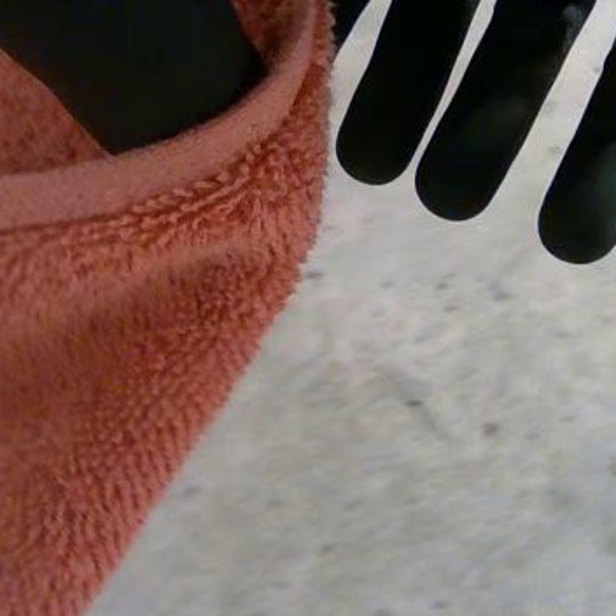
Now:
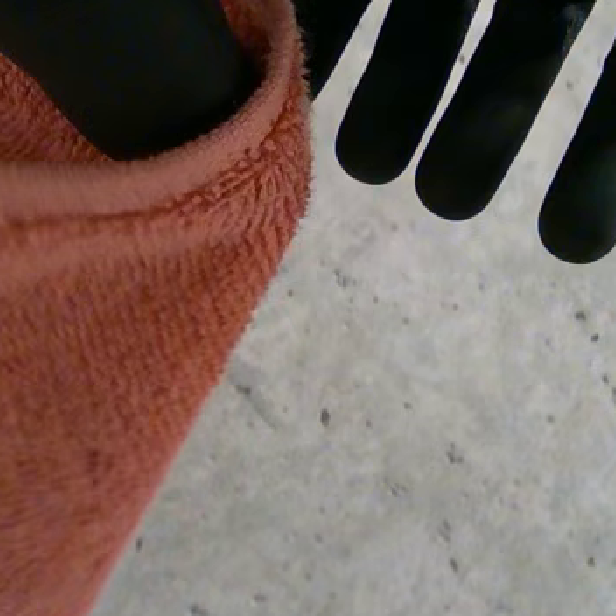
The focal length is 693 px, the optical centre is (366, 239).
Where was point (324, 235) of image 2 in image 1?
[480, 249]
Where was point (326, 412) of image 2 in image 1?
[490, 422]
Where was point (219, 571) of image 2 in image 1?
[398, 575]
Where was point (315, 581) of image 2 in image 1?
[489, 588]
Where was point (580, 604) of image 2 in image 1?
out of view
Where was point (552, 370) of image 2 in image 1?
out of view
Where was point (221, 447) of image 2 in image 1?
[394, 455]
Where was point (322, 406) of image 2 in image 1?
[487, 417]
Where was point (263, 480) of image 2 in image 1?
[435, 488]
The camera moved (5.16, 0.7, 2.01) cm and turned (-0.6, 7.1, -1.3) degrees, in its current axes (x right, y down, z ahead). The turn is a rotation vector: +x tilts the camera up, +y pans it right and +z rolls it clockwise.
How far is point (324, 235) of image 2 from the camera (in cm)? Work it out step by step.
In image 1: (480, 249)
Lens distortion: small
Corrected for the turn = (480, 249) rotated by (0.6, -7.1, 1.3) degrees = (393, 243)
Disparity in x = 393 − 324 = 69 px
Pixels from centre = 393 − 366 = 27 px
Depth = (focal length × move right − pixels from centre × move ahead) / disparity = (693 × 5.16 − 27 × 2.01) / 69 = (3575.88 − 54.27) / 69 = 3521.61 / 69 = 51.0 cm
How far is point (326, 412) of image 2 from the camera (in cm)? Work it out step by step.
In image 1: (490, 422)
Lens distortion: small
Corrected for the turn = (490, 422) rotated by (0.6, -7.1, 1.3) degrees = (399, 414)
Disparity in x = 399 − 326 = 73 px
Pixels from centre = 399 − 366 = 33 px
Depth = (focal length × move right − pixels from centre × move ahead) / disparity = (693 × 5.16 − 33 × 2.01) / 73 = (3575.88 − 66.33) / 73 = 3509.55 / 73 = 48.1 cm
